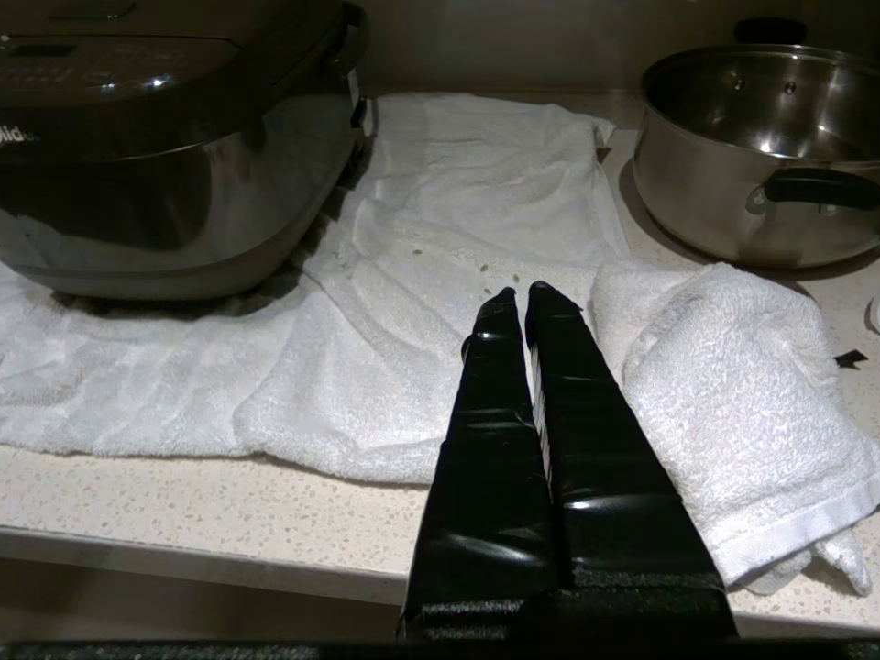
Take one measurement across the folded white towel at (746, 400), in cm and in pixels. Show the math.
Physical span: about 20.4 cm
Edges: (680, 273), (832, 566)
Apparent span = sqrt((832 - 680)^2 + (566 - 273)^2) = 330 px
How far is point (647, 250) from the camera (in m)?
0.524
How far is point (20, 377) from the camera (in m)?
0.418
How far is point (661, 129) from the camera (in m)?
0.480
